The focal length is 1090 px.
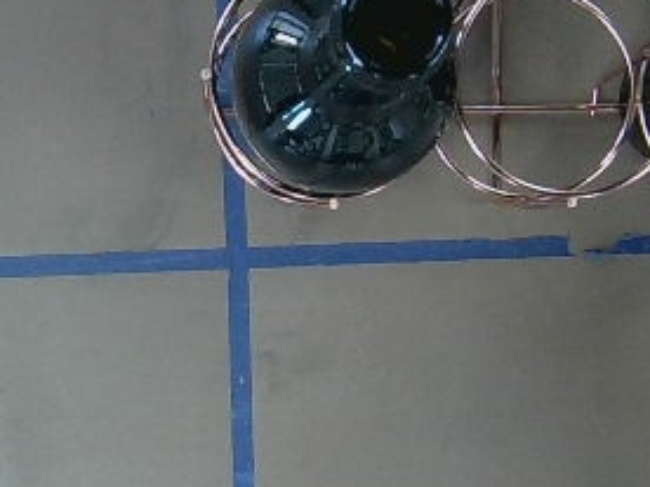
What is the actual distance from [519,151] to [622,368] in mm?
112

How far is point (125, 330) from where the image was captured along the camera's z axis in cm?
49.9

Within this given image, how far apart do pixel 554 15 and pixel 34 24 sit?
23.6 cm

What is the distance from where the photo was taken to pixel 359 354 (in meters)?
0.51

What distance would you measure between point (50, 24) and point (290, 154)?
0.672 feet

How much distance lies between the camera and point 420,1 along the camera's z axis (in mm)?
251

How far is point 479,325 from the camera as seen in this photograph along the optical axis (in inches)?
20.18

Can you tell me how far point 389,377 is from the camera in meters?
0.51

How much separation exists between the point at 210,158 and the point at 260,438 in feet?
0.43

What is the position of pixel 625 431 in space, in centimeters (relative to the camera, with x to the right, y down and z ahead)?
(14.1, 8.9, 51.9)

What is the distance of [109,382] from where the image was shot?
19.66 inches

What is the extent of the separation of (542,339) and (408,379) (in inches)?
2.56

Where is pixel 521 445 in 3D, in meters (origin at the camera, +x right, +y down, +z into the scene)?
(0.092, 0.096, 0.515)

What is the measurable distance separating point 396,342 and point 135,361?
4.81 inches

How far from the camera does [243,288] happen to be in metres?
0.50

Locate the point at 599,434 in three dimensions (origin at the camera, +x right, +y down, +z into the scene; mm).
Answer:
(129, 90, 518)

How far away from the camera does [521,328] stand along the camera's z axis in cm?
51.4

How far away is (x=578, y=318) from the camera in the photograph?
51.6cm
